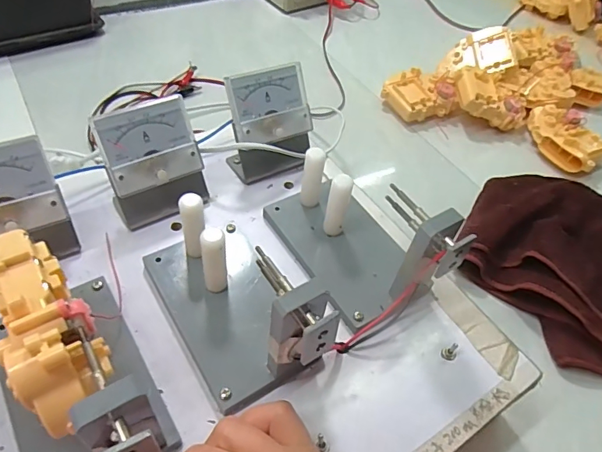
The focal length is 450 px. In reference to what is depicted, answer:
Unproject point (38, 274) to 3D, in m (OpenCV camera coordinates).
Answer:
(-0.123, 0.023, 0.212)

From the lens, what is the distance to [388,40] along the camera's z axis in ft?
2.28

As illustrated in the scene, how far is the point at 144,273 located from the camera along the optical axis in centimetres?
30.7

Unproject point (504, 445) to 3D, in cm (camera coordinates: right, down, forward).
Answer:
(14.7, 15.8, 32.7)

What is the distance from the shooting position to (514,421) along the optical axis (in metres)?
0.34

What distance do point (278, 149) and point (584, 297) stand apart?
276mm

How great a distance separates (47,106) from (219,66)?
22.2 centimetres

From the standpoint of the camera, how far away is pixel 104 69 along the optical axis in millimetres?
577

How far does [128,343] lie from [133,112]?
0.15 metres

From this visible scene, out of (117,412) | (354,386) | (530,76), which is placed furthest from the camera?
(530,76)

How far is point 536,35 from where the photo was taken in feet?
2.23

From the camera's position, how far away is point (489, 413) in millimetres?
269

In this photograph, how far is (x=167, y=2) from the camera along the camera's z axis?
2.355ft

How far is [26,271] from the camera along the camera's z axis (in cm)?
21.1

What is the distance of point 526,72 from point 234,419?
1.979ft

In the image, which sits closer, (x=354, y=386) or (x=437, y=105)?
(x=354, y=386)

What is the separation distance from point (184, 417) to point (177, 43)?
54.3 centimetres

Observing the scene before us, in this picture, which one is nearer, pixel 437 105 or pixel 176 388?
pixel 176 388

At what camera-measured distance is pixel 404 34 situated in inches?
27.81

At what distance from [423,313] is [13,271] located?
242 mm

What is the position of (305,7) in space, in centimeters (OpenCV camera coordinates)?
(0.7, -35.0, 72.6)

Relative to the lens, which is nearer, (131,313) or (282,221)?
(131,313)

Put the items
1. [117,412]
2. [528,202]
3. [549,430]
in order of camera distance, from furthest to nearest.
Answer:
[528,202], [549,430], [117,412]
